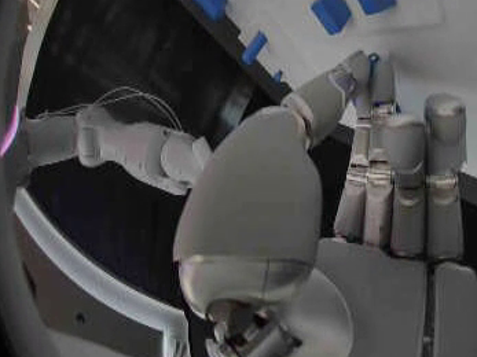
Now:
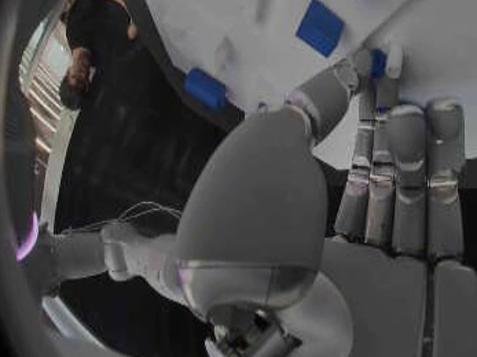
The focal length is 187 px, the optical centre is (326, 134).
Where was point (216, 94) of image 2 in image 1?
[216, 4]
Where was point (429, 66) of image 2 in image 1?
[408, 76]
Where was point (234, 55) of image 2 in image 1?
out of view
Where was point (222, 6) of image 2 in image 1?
out of view
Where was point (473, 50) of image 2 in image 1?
[444, 85]
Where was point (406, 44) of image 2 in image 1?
[394, 52]
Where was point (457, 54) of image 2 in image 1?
[431, 80]
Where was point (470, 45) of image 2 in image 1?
[443, 81]
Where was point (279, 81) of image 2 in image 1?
[282, 22]
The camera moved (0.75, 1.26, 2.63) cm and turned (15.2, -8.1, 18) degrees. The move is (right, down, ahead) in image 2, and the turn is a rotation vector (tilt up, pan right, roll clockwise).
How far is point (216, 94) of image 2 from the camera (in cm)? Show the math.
Same point in image 1: (216, 4)
Lens distortion: too large to triangulate
Depth by eye ≈ 23.9 cm
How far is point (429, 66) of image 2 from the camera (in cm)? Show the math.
Same point in image 1: (408, 76)
Lens distortion: too large to triangulate
Depth by eye ≈ 10.4 cm
